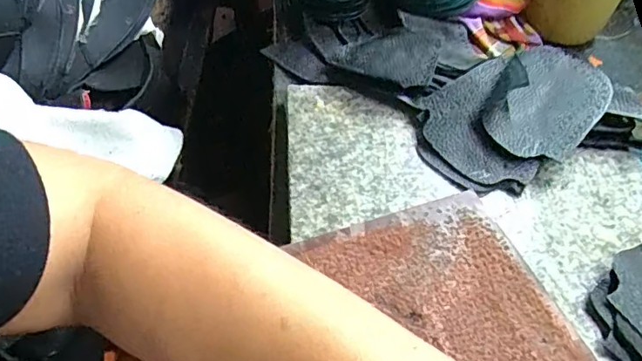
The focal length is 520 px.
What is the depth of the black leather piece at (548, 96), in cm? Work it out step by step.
Endpoints: (571, 54), (517, 158)
Actual size ≈ 8.7 cm
Apparent size = √((571 - 517)² + (158 - 54)²) = 117 px
Depth = focal length × actual size / apparent size = 520 × 8.7 / 117 = 38.7 cm
